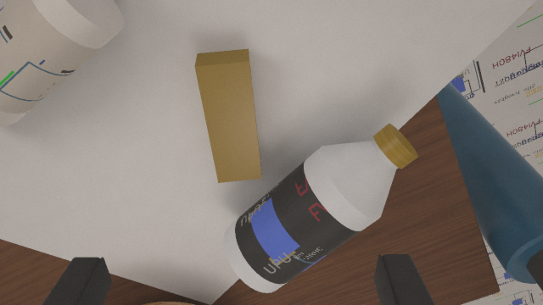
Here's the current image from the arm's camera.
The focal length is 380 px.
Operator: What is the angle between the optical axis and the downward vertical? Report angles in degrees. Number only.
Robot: 37
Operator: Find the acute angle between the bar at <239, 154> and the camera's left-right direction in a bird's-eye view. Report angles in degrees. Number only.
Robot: 86
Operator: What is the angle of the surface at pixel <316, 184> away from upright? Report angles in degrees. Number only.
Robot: 27
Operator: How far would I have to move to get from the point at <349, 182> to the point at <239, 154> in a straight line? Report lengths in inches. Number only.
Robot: 3.2
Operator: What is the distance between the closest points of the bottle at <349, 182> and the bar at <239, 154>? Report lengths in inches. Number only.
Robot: 0.5
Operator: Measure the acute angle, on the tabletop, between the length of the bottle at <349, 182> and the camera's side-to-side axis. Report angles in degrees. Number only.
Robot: 48
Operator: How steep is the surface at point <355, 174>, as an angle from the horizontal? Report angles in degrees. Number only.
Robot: 53
